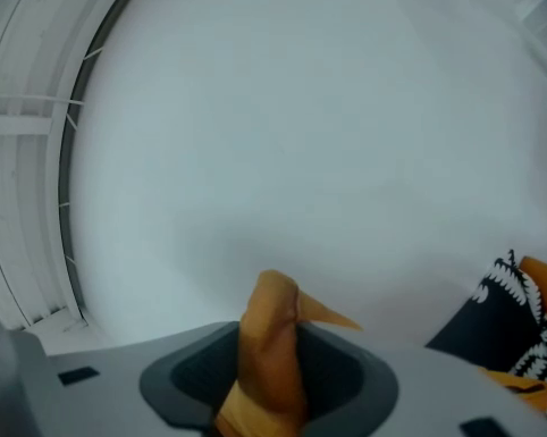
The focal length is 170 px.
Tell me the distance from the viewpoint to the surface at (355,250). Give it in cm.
33.9
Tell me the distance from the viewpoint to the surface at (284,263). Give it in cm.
39.1
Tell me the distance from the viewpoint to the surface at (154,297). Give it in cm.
57.5
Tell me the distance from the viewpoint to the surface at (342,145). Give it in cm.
32.0
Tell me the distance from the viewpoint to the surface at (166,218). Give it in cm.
48.4
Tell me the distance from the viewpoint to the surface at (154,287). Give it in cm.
56.2
